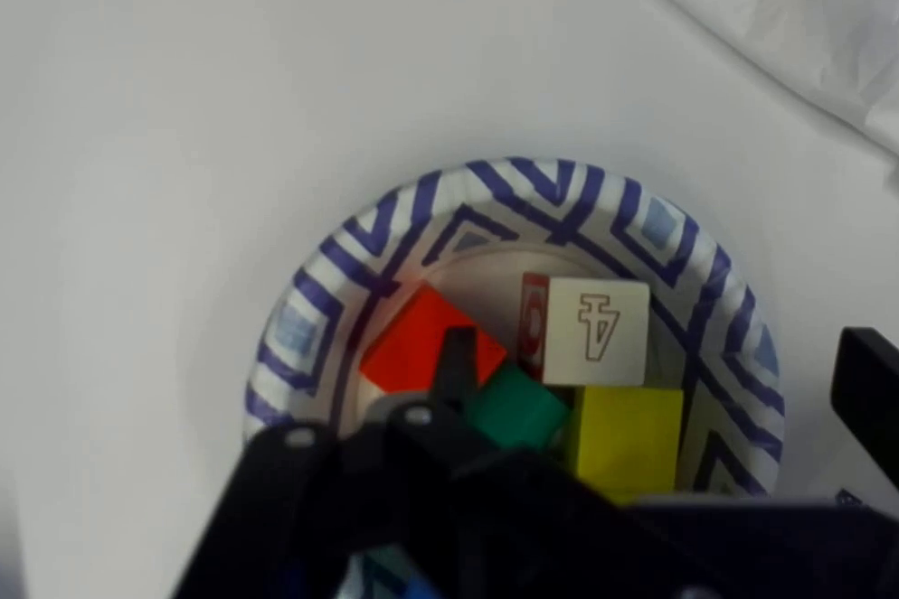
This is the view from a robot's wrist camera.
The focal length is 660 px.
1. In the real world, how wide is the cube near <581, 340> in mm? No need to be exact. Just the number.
43
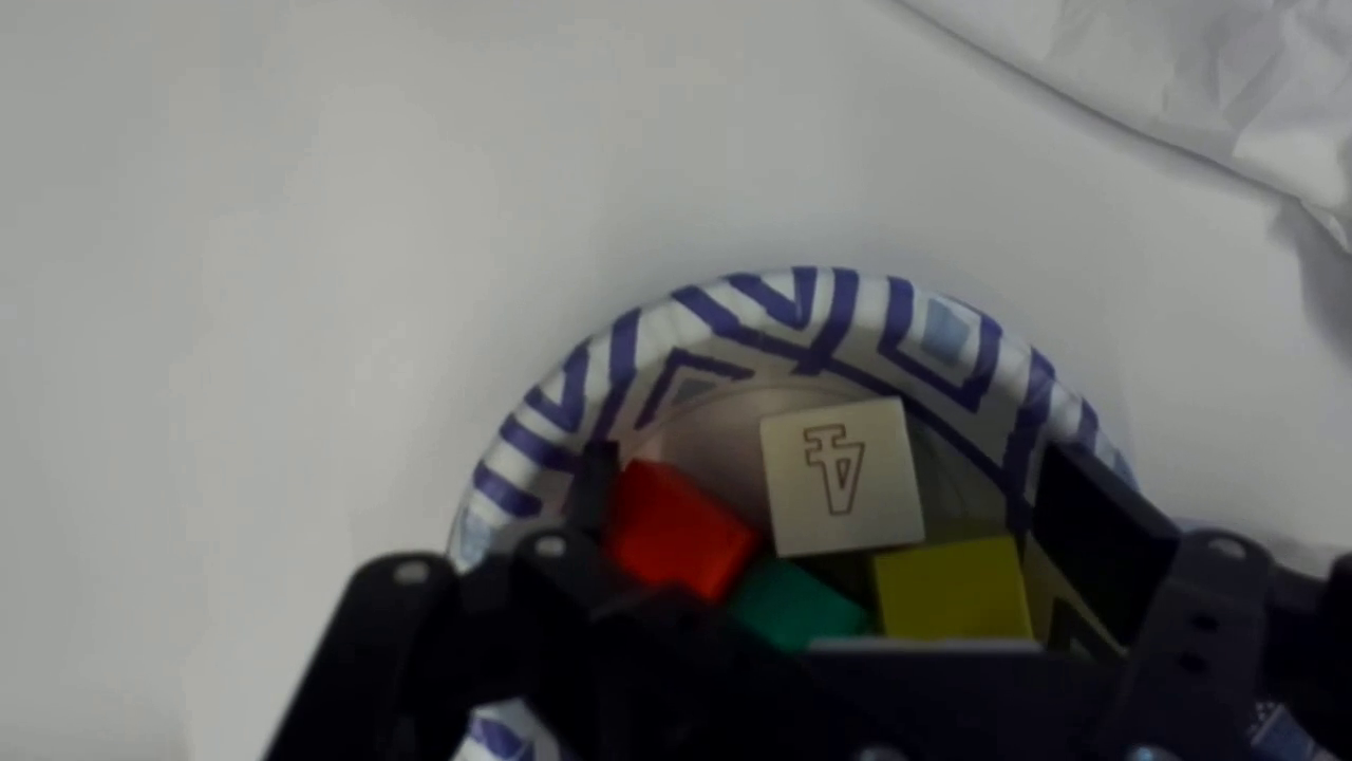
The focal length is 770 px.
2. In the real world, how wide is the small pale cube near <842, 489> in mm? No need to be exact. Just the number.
33
